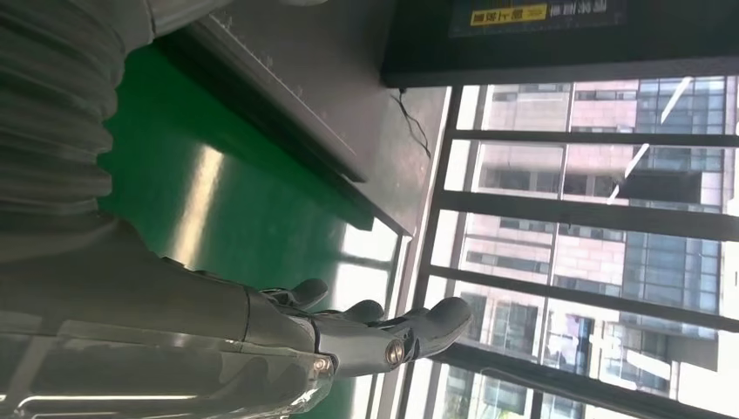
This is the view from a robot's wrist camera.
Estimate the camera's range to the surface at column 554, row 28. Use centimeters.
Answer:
51.9 cm
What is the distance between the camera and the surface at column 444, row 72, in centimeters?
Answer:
57.2 cm
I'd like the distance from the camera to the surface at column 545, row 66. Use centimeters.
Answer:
51.4 cm
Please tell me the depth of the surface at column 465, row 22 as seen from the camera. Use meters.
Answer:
0.576 m
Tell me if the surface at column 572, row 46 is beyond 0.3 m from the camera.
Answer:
yes
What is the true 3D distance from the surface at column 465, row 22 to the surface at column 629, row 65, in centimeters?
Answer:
23.5 cm
